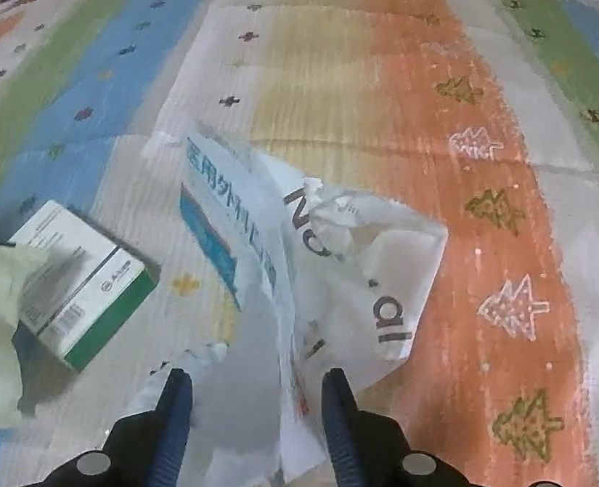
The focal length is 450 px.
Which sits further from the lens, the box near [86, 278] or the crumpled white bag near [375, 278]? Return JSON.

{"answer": "box"}

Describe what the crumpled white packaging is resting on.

The crumpled white packaging is resting on a colorful striped cloth.

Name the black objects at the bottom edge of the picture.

Gripper fingers

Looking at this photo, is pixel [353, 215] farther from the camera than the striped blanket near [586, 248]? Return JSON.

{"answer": false}

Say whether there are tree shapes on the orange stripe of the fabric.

Yes, there are tree shapes on the orange stripe.

